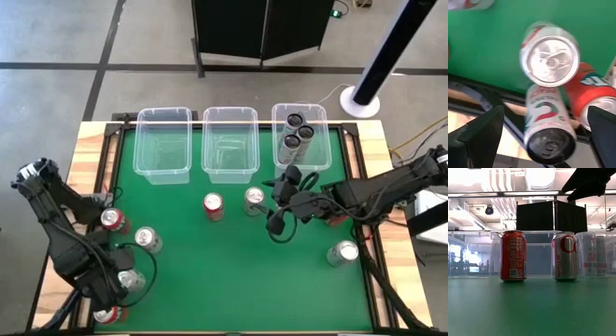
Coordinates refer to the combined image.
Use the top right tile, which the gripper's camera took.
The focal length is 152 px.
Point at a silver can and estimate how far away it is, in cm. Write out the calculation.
Position in the image: (548, 53)
Edge pixels: (541, 85), (558, 27)
Apparent size = sqrt((558 - 541)**2 + (85 - 27)**2) = 60 px
Physical size ~ 6.3 cm
Depth = focal length * physical size / apparent size = 152 * 6.3 / 60 = 16.0 cm
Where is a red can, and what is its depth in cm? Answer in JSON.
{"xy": [594, 93], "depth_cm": 18.0}
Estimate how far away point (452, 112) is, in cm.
32.2
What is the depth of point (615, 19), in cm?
25.4
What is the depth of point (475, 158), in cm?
6.5
